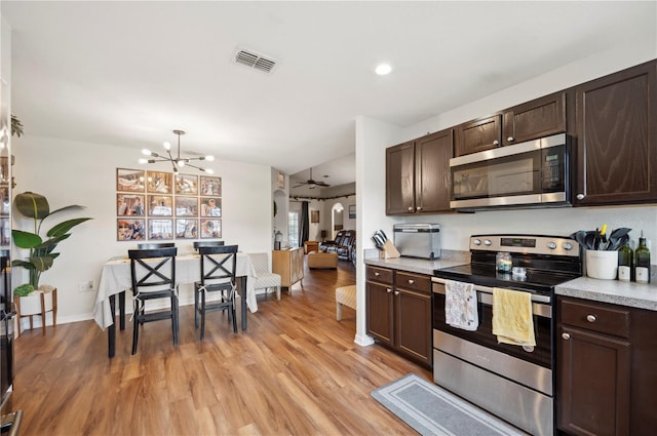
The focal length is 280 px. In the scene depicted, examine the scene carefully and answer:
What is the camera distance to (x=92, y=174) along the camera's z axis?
13.0 ft

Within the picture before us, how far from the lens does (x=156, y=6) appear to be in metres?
1.52

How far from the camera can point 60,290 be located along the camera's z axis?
3.72m

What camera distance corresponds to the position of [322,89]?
246 cm

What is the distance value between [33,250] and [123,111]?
218 centimetres

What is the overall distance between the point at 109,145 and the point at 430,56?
4366 millimetres

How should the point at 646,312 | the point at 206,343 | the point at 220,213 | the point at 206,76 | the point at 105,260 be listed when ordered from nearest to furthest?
the point at 646,312
the point at 206,76
the point at 206,343
the point at 105,260
the point at 220,213

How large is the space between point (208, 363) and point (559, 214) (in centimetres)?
324

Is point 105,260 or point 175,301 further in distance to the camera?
point 105,260

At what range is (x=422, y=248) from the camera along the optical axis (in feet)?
9.70

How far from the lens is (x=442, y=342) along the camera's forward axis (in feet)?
7.27

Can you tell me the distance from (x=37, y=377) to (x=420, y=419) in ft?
10.1

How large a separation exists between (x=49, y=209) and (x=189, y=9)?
364 cm

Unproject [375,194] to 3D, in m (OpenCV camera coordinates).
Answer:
(0.52, -0.26, 3.15)

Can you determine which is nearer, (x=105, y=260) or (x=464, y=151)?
(x=464, y=151)

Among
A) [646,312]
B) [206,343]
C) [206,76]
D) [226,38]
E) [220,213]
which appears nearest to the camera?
[646,312]

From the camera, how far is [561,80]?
2.17 metres

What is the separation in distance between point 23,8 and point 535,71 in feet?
10.9

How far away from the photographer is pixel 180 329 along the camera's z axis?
3449 millimetres

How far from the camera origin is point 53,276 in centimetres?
371

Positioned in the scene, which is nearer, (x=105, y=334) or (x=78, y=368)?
(x=78, y=368)

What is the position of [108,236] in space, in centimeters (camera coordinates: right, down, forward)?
(-317, 27, 405)

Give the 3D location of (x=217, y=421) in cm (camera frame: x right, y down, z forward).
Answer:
(-73, 133, 184)
